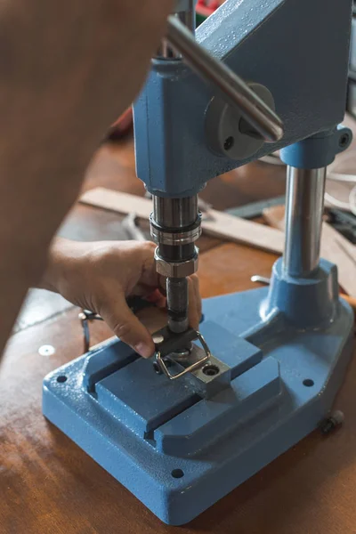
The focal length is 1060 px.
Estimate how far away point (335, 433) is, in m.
0.988
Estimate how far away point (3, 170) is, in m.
0.602
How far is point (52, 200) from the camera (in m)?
0.619
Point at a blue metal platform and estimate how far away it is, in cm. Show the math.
Position in the image: (195, 425)
Endpoints: (77, 444), (350, 353)
Span in pixels = √((350 − 77)² + (444 − 353)²) = 288 px
Real span ≈ 25.8 cm
Depth = focal length × real span ÷ span in pixels = 1060 × 25.8 ÷ 288 = 95.0 cm
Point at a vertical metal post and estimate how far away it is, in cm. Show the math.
Position in the image: (303, 220)
Endpoints: (299, 276), (307, 169)
Span in pixels = √((307 − 299)² + (276 − 169)²) = 107 px
Real span ≈ 10.6 cm
Depth = focal length × real span ÷ span in pixels = 1060 × 10.6 ÷ 107 = 105.0 cm
